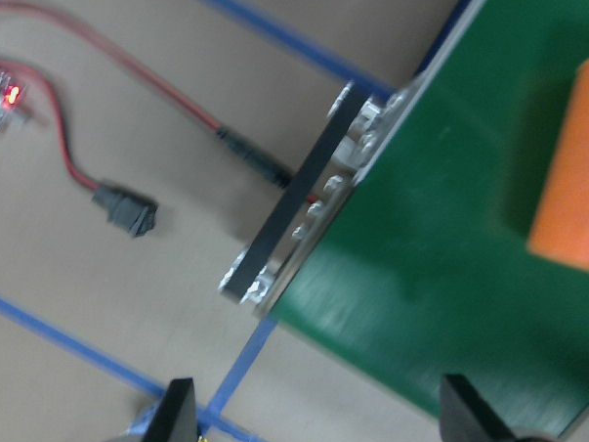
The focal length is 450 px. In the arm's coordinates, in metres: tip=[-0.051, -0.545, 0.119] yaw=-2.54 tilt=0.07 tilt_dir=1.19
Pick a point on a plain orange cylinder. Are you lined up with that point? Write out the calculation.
Plain orange cylinder: pixel (560, 234)
Where the gripper would land: (313, 331)
Error right in the picture ≈ 0.108 m
Error up in the picture ≈ 0.047 m
Picture right, in the arm's axes = (cos(yaw), sin(yaw)) = (cos(-2.54), sin(-2.54)) = (-0.824, -0.566)
Picture up, in the arm's axes = (-sin(yaw), cos(yaw)) = (0.566, -0.824)
Move = error right * picture right + error up * picture up = 0.108 * (-0.824, -0.566) + 0.047 * (0.566, -0.824) = (-0.062, -0.100) m
New position = tip + move = (-0.051, -0.545) + (-0.062, -0.100) = (-0.113, -0.645) m
Length of the move = sqrt((-0.062)^2 + (-0.100)^2) = 0.118 m
Lined up (within 0.02 m)? 0.118 >= 0.02, so no
